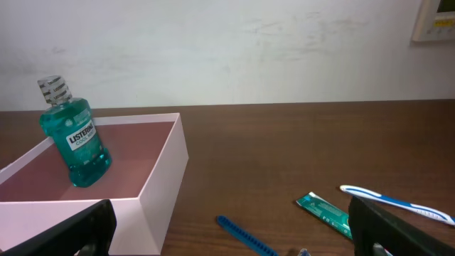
[request] Where, left or right, would the toothpaste tube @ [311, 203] be in a left-right mirrored copy of the picture? Format: JSON
[reply] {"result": "left"}
[request] Where should a text box go to avoid covering the toothpaste tube, right or left? Format: JSON
[reply] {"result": "left"}
